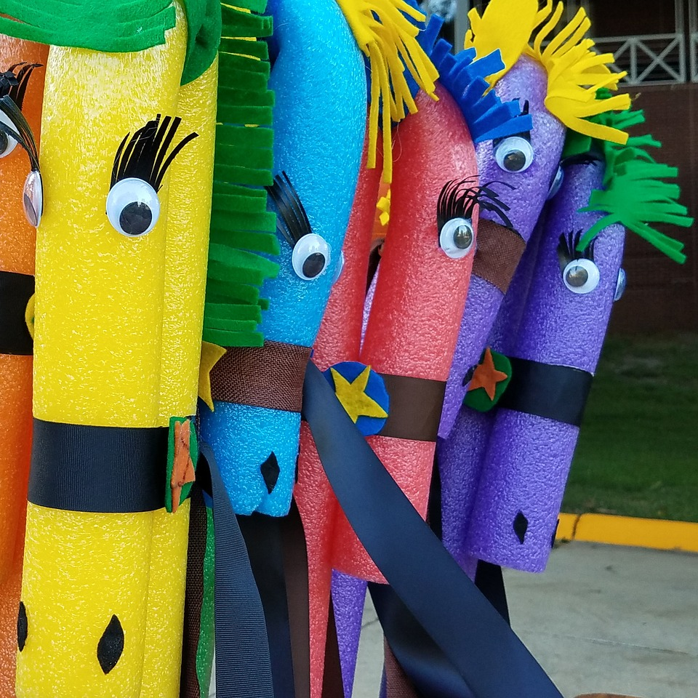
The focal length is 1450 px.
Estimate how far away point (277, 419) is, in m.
0.854
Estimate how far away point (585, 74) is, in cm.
107.8
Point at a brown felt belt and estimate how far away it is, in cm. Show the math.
Position in the image: (262, 376)
Edges: (211, 379), (305, 373)
Size in pixels = sqrt((305 - 211)**2 + (379 - 373)**2) = 94 px
Actual size ~ 5.5 cm
Distance = focal length * actual size / size in pixels = 1450 * 5.5 / 94 = 84.8 cm
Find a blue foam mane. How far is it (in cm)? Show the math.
Position in the image: (473, 87)
Edges: (427, 25), (511, 135)
Size in pixels = sqrt((511 - 427)**2 + (135 - 25)**2) = 138 px
Actual size ~ 9.0 cm
Distance = focal length * actual size / size in pixels = 1450 * 9.0 / 138 = 94.6 cm
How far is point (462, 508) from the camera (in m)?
1.182
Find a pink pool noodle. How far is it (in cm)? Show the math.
Position in the image: (414, 294)
Edges: (377, 581), (443, 90)
Size in pixels = sqrt((443 - 377)**2 + (581 - 90)**2) = 495 px
Actual size ~ 32.7 cm
Distance = focal length * actual size / size in pixels = 1450 * 32.7 / 495 = 95.8 cm
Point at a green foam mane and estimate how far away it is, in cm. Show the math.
Position in the image: (635, 187)
Edges: (601, 115), (680, 263)
Size in pixels = sqrt((680 - 601)**2 + (263 - 115)**2) = 168 px
Actual size ~ 12.9 cm
Distance = focal length * actual size / size in pixels = 1450 * 12.9 / 168 = 111.3 cm
